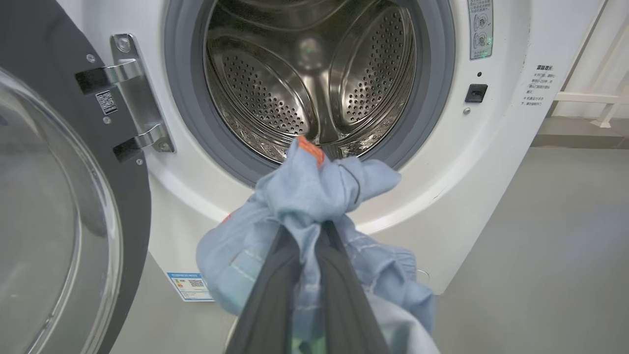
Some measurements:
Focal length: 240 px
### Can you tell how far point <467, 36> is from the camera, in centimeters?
The depth is 24.8 centimeters.

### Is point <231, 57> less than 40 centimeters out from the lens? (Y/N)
N

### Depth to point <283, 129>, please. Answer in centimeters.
The camera is 63.7 centimeters from point <283, 129>.

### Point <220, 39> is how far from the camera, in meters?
Close to 0.522 meters.

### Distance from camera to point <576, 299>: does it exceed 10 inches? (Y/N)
Y

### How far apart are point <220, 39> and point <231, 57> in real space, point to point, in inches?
They're about 1.6 inches apart.

